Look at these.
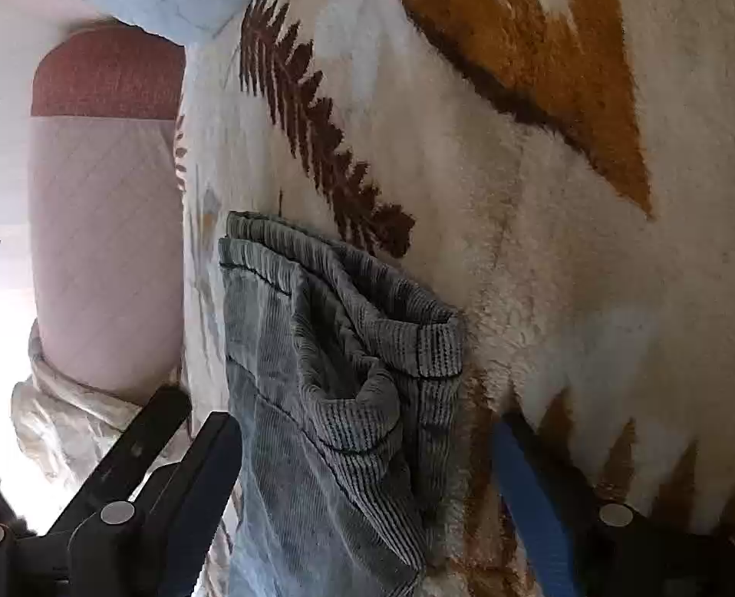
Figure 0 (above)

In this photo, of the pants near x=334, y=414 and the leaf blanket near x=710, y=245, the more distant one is the pants.
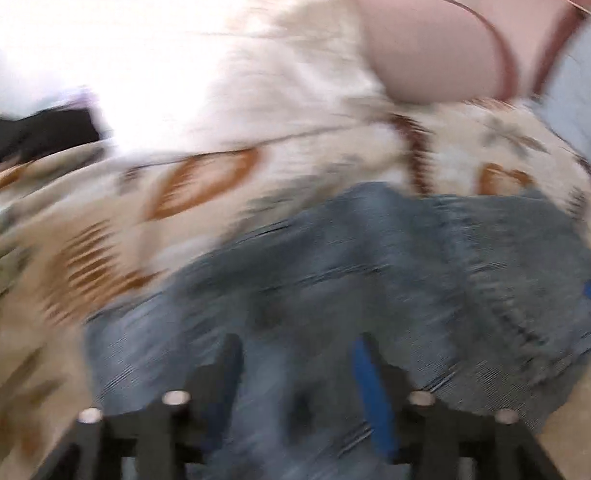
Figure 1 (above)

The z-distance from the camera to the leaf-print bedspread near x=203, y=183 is 12.8 in.
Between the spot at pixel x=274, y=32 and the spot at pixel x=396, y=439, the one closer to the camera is the spot at pixel x=396, y=439.
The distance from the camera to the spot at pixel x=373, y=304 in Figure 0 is 5.7 in.
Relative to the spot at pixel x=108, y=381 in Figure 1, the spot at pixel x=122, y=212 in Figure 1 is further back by 6.3 in.
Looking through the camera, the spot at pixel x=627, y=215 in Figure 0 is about 3.1 in away.
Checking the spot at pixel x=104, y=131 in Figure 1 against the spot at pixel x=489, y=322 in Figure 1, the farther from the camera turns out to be the spot at pixel x=104, y=131 in Figure 1.
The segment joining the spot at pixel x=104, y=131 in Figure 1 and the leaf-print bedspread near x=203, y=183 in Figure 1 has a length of 8.4 in.
